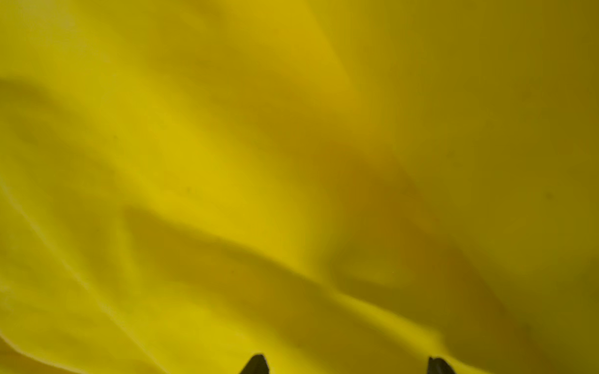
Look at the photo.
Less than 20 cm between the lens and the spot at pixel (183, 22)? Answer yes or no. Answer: yes
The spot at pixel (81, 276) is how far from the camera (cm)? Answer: ~13.2 cm
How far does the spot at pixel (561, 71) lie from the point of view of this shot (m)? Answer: ~0.073 m
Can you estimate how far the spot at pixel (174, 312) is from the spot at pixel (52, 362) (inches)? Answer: ~3.1 in
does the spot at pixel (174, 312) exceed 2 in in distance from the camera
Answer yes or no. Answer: yes
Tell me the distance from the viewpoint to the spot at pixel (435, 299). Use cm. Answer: ~9.6 cm
